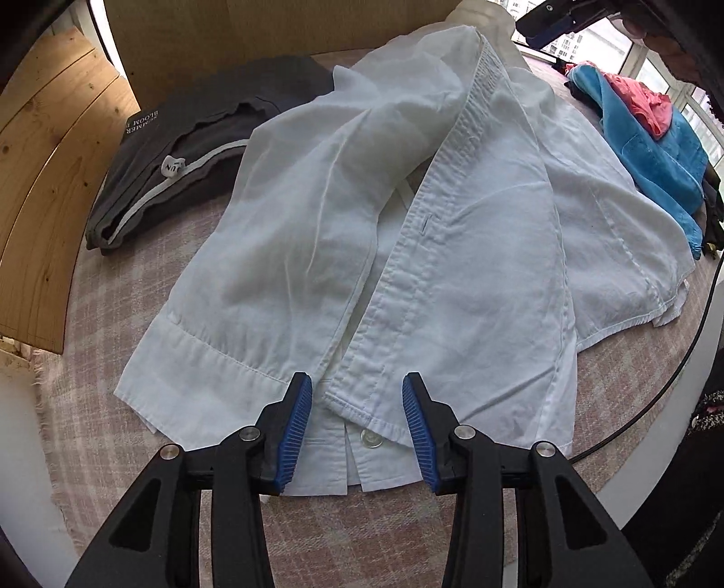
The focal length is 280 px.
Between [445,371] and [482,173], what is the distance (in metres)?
0.119

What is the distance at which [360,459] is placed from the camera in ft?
0.376

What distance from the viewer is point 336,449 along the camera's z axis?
0.116 meters

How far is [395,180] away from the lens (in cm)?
14.7

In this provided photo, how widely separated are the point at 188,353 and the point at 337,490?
101mm

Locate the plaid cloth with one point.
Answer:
[91, 362]

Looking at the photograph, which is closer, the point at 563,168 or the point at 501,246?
the point at 501,246

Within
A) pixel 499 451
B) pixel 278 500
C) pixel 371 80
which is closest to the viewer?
pixel 499 451

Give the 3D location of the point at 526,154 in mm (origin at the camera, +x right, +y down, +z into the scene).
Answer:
(120, -109, 152)

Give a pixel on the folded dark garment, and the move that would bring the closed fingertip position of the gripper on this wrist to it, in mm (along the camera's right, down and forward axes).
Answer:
(190, 149), offset (-129, -154, 30)

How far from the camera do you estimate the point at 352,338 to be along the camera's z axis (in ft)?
0.409

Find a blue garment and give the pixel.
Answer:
(652, 167)

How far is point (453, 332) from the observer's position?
0.412ft

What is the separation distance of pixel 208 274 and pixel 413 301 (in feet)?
0.342

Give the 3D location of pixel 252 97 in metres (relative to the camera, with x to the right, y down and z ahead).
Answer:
(-0.085, -0.166, 0.166)

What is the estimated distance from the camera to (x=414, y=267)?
132 mm

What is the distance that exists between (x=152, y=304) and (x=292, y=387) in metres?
0.121

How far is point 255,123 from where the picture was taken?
6.32 inches

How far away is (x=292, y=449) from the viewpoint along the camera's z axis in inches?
3.18
